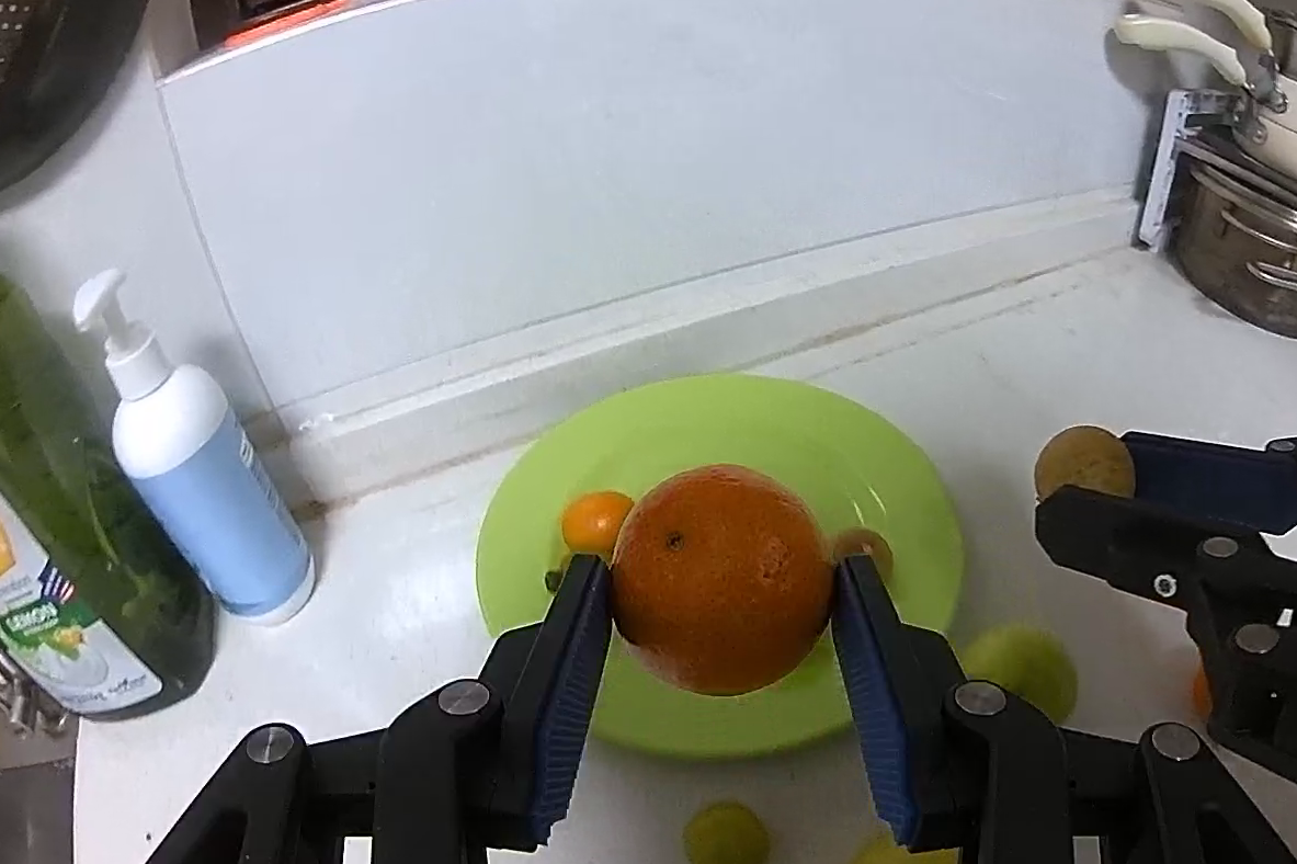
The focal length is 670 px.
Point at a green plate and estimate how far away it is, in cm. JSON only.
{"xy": [822, 444], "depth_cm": 34.4}
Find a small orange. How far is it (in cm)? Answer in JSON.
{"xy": [596, 514], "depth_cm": 28.7}
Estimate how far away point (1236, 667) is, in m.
0.069
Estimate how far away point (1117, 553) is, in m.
0.114
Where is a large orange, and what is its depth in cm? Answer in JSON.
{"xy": [718, 564], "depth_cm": 10.5}
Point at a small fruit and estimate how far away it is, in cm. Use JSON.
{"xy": [725, 836], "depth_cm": 18.3}
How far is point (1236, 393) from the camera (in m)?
0.383
